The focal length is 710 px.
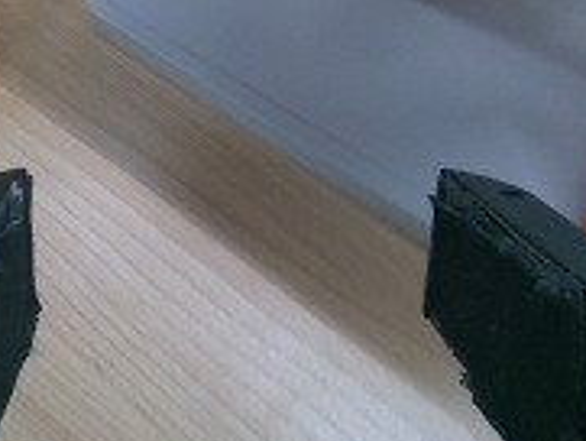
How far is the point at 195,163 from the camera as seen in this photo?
28.6 cm

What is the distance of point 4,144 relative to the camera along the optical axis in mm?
288

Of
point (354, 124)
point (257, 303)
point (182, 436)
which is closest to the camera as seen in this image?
point (182, 436)

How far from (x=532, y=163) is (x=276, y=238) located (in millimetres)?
99

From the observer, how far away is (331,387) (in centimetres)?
24.2

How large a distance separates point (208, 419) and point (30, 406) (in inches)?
2.39

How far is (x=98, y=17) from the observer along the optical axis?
317 millimetres

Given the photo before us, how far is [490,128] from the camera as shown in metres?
0.290

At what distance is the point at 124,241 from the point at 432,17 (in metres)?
0.169

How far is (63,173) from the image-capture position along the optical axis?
281mm

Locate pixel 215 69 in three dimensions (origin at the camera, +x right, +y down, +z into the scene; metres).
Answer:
(-0.034, -0.066, 0.303)

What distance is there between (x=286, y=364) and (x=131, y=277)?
0.213ft

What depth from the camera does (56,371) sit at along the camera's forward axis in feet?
0.782

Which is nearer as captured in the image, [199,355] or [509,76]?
[199,355]

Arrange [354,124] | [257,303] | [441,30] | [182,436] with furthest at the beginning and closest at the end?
[441,30] > [354,124] > [257,303] > [182,436]

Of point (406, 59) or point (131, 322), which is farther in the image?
point (406, 59)

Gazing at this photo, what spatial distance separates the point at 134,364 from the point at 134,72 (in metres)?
0.137

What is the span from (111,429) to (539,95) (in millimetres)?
209

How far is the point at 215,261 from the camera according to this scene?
264 mm

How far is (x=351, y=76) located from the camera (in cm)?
30.4

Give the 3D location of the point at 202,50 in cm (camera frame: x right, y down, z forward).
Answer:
(-4.1, -7.6, 30.9)

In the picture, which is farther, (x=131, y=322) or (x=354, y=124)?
(x=354, y=124)

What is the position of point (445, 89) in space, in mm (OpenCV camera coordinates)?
(61, -54, 300)
